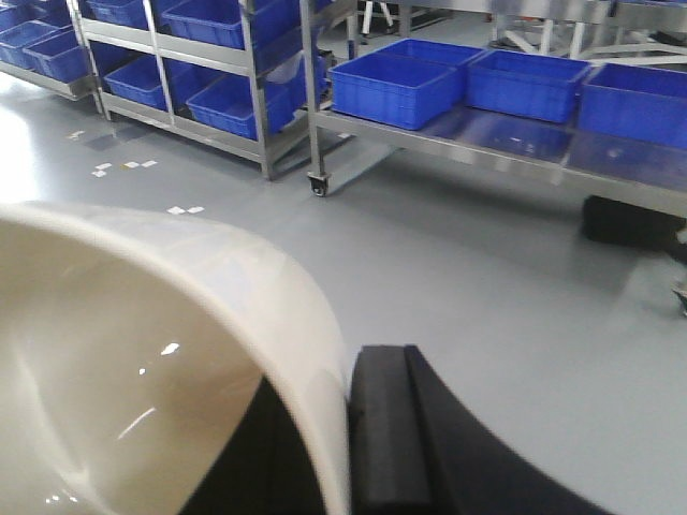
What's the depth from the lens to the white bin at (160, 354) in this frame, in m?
0.17 m.
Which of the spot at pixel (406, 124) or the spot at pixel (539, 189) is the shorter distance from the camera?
The spot at pixel (406, 124).
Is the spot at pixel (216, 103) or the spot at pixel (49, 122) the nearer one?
The spot at pixel (216, 103).
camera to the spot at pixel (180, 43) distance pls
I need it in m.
2.33 m.
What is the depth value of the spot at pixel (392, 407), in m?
0.10 m.
